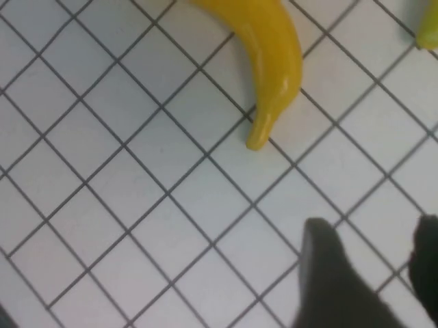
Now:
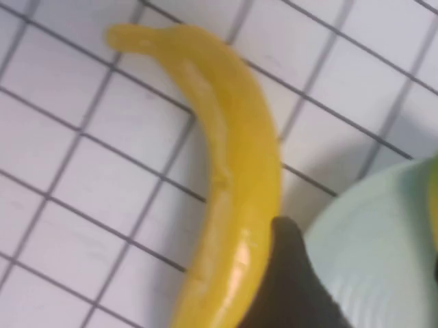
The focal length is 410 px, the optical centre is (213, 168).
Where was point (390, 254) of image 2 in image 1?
out of view
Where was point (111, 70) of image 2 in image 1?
out of view
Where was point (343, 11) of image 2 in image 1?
out of view
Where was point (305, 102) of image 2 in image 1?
out of view
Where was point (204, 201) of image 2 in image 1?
out of view
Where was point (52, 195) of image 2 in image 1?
out of view
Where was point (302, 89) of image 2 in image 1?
out of view
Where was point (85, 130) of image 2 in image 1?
out of view
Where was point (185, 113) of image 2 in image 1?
out of view
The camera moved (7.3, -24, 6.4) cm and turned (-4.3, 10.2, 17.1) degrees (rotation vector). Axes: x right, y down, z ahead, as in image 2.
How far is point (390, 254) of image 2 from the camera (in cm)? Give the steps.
Match in image 1: out of view, so can't triangulate
Depth by eye ≈ 22.3 cm
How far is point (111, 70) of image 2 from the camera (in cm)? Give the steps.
Match in image 1: out of view, so can't triangulate
Depth by eye ≈ 21.1 cm
